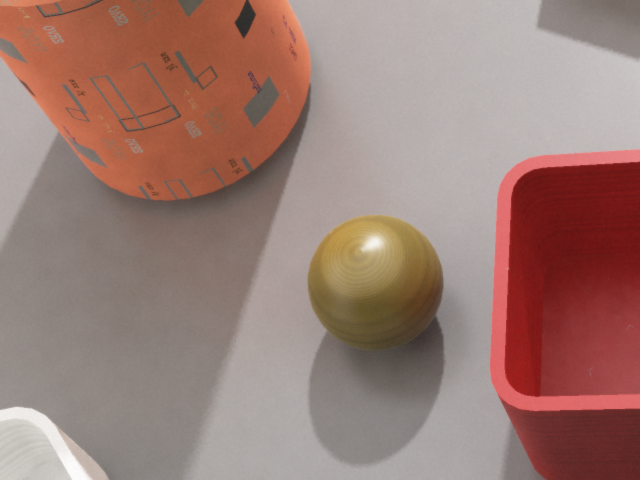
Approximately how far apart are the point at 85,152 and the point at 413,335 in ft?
0.403

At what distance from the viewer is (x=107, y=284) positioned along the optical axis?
0.579m

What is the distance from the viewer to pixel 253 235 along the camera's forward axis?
57.2 centimetres

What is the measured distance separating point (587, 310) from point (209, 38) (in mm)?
135

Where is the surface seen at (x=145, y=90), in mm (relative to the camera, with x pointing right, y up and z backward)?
(-50, 43, -523)

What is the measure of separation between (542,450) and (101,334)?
0.515 ft

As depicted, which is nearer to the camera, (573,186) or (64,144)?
(573,186)

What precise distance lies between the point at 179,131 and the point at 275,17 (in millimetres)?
46

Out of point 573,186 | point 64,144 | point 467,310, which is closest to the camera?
point 573,186

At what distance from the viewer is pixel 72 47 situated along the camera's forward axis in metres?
0.502

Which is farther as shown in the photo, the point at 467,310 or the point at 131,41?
the point at 467,310

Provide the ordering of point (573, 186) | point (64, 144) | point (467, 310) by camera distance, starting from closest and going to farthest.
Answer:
1. point (573, 186)
2. point (467, 310)
3. point (64, 144)

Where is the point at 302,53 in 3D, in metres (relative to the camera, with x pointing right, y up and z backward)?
(-0.006, 0.060, -0.580)

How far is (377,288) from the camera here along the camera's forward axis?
0.510 m

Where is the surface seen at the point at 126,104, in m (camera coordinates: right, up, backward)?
(-0.056, 0.040, -0.528)

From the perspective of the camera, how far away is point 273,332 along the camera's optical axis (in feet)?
1.818

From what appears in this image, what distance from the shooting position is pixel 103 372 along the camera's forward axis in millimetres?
564

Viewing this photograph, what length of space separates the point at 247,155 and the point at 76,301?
73 mm

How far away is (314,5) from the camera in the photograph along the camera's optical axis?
60.6cm

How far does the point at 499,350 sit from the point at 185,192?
5.72 inches

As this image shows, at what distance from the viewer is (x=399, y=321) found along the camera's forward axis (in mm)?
514

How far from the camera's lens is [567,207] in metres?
0.509
